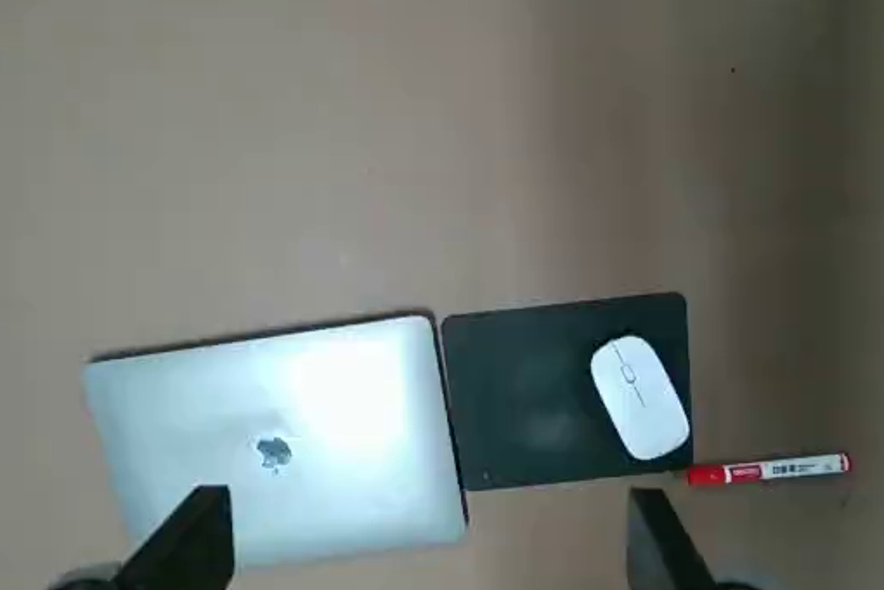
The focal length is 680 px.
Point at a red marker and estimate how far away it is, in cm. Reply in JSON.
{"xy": [824, 464], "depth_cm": 58.7}
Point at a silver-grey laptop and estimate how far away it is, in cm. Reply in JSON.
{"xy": [319, 424], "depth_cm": 57.9}
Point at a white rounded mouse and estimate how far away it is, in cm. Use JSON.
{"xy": [635, 389], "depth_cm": 55.7}
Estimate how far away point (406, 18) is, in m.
0.524
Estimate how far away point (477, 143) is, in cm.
54.3
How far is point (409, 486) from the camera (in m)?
0.591
